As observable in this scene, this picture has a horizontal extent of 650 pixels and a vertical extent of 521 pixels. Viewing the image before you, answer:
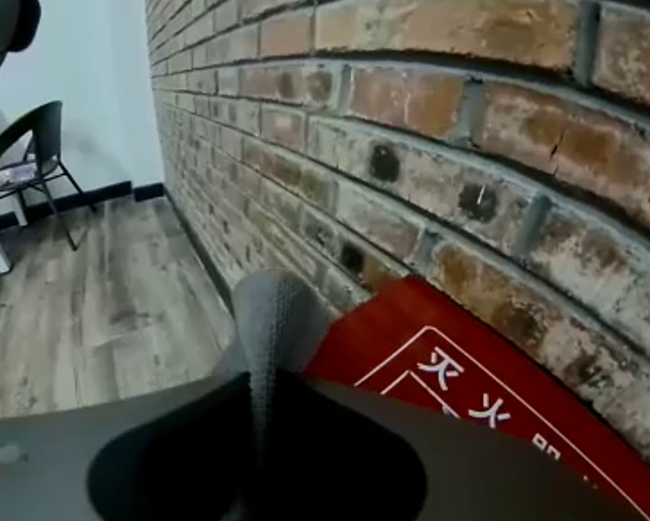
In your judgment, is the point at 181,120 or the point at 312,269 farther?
the point at 181,120

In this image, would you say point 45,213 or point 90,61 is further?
point 45,213

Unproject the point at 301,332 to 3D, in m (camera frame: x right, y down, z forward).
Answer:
(-0.010, 0.031, 0.116)

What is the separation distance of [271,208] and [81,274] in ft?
3.282

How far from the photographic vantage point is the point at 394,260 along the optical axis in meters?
0.262

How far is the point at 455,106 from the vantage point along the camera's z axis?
0.169 meters

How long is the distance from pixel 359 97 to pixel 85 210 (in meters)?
1.790

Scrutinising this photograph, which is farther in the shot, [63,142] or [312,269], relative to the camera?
[63,142]

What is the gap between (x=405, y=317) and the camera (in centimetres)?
18.5

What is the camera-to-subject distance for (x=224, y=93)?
434 millimetres

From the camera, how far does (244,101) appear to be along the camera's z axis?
38.8 cm

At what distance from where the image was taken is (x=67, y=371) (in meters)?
0.532

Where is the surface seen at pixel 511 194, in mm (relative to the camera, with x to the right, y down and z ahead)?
(124, -41, 163)

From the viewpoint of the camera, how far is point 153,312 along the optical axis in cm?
77.1

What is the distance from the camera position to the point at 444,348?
16.7 cm

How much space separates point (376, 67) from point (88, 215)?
1.729 meters

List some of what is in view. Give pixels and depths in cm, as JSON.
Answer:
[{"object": "red box", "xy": [484, 396], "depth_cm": 14.2}, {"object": "black chair", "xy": [25, 162], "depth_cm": 78.2}, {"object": "cloth", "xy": [274, 316], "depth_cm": 10.7}]

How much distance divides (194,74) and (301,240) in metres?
0.539
